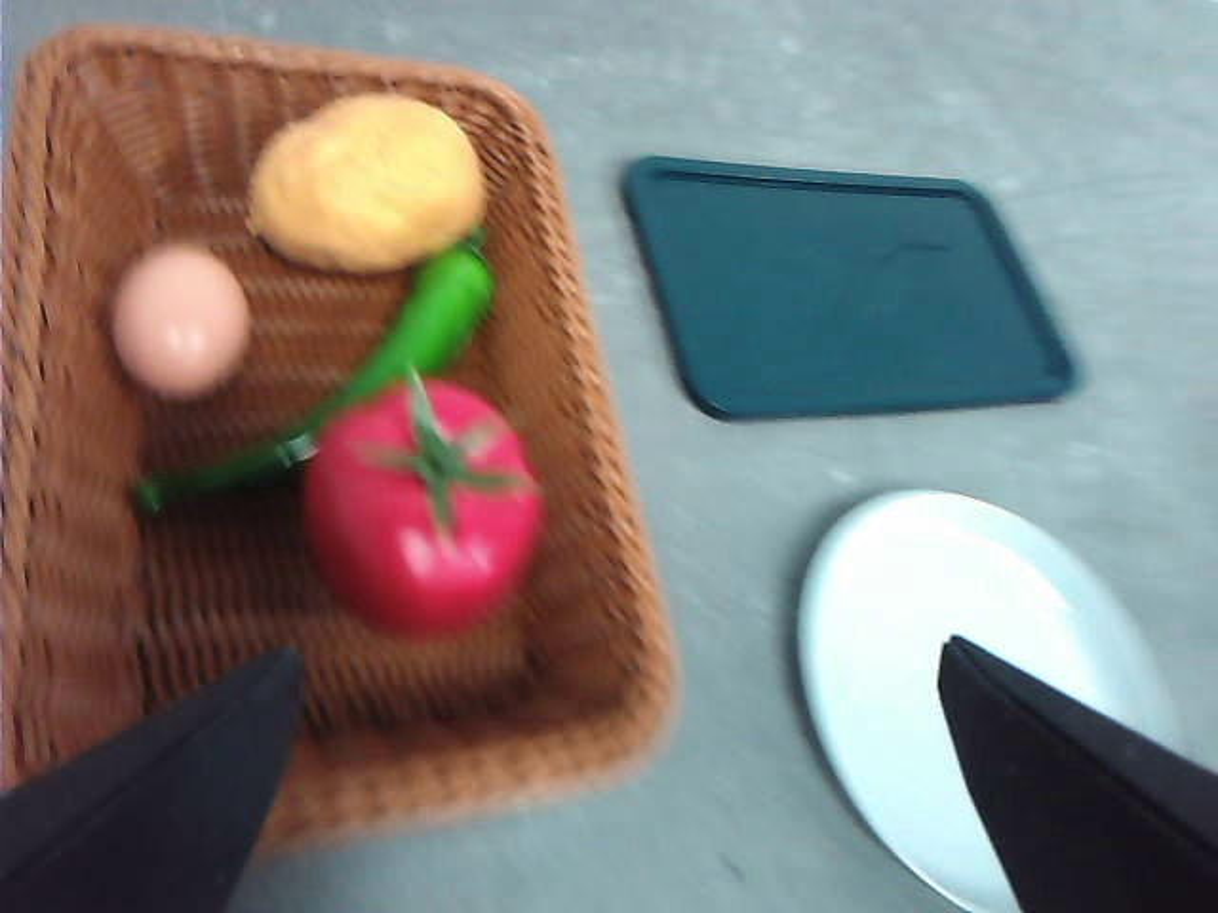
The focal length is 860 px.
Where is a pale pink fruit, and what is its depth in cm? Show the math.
Pixel: (177, 320)
Opposite edges: (124, 366), (235, 279)
Size in pixels = sqrt((235 - 124)^2 + (366 - 279)^2) = 141 px
Physical size ≈ 4.8 cm
Depth = focal length * physical size / size in pixels = 860 * 4.8 / 141 = 29.3 cm
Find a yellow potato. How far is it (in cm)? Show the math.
Pixel: (366, 181)
Opposite edges: (250, 182), (484, 182)
Size in pixels = 484 - 250 = 234 px
Physical size ≈ 9.1 cm
Depth = focal length * physical size / size in pixels = 860 * 9.1 / 234 = 33.4 cm
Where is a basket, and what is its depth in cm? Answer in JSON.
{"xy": [581, 407], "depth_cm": 32.5}
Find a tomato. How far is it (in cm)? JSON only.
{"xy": [423, 503], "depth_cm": 26.6}
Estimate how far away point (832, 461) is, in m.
0.438
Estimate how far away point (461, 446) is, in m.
0.275
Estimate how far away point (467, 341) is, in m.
0.379
